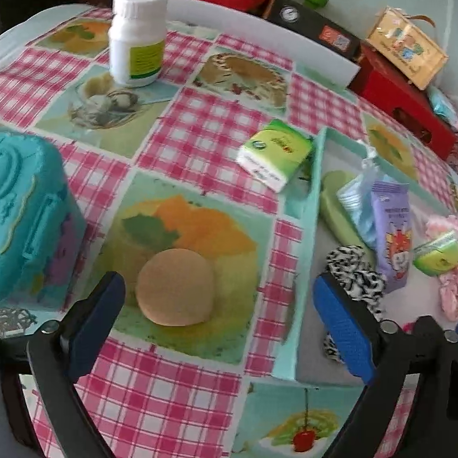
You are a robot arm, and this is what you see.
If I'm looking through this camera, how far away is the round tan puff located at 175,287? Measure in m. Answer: 0.146 m
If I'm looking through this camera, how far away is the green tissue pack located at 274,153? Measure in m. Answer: 0.201 m
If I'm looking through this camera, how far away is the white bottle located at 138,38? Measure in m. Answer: 0.185 m
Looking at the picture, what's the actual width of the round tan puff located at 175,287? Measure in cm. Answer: 5.0 cm
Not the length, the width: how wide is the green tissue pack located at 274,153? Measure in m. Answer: 0.047 m
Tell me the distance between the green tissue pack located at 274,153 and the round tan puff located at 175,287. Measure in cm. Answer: 12.9 cm
